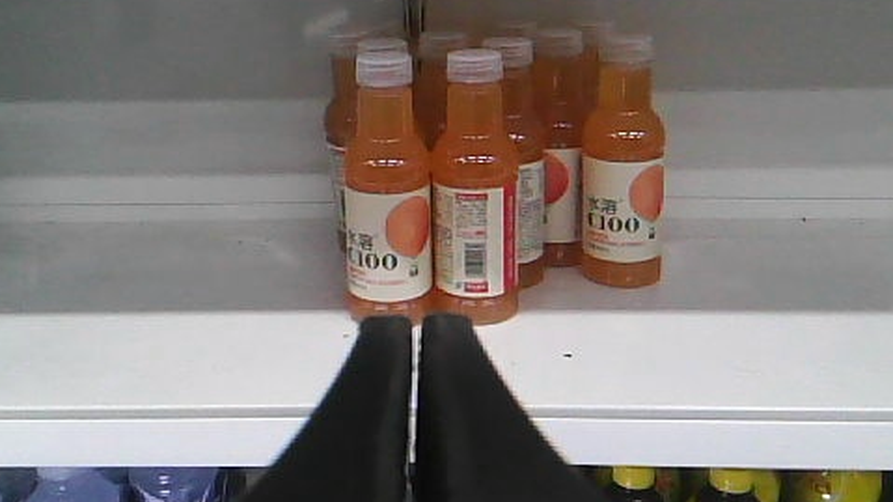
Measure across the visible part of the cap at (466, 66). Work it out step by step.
Actual size ~ 3.8 cm
Opposite edges: (448, 66), (502, 66)
Size in pixels = 502 - 448 = 54 px
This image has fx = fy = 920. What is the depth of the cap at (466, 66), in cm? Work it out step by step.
Distance from the camera = focal length * actual size / size in pixels = 920 * 3.8 / 54 = 64.7 cm
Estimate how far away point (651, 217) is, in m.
0.716
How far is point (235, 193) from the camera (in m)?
0.894
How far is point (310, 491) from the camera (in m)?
0.076
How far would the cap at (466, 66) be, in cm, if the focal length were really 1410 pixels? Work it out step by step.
Distance from the camera = focal length * actual size / size in pixels = 1410 * 3.8 / 54 = 99.2 cm
